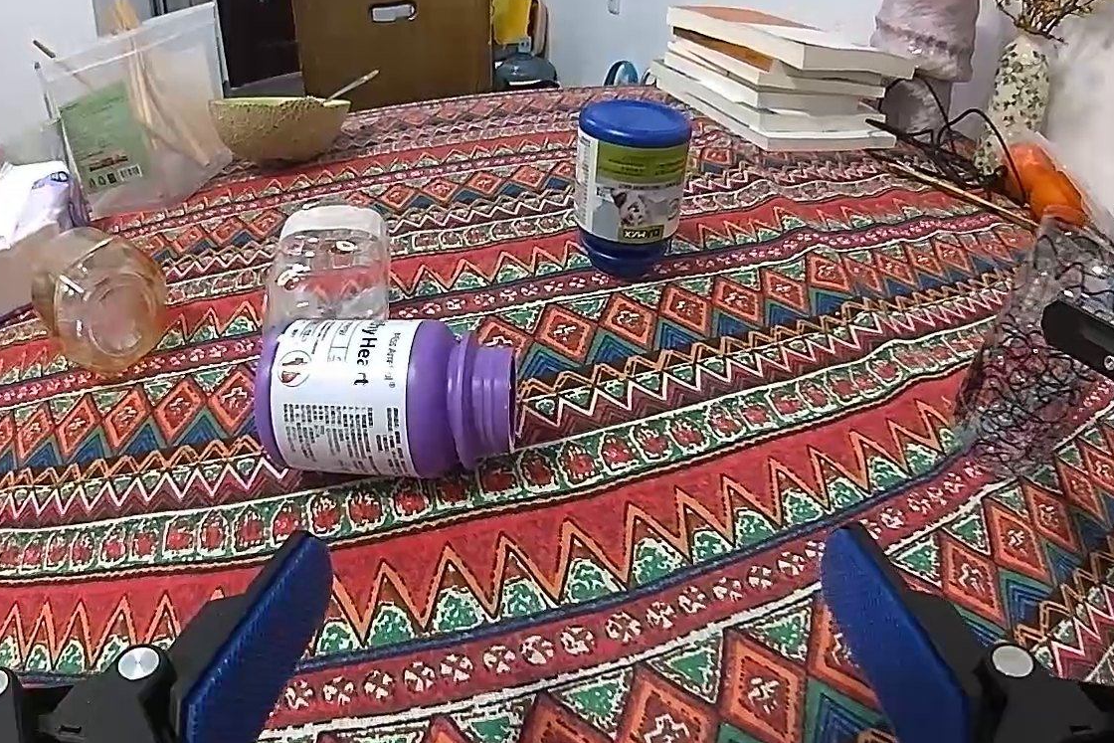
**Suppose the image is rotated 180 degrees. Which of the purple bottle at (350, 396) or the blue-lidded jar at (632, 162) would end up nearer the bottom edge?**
The blue-lidded jar

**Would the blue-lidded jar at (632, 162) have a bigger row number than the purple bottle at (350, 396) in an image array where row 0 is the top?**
No

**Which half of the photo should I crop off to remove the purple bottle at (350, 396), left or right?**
Left

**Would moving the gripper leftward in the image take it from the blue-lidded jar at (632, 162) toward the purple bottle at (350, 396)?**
Yes

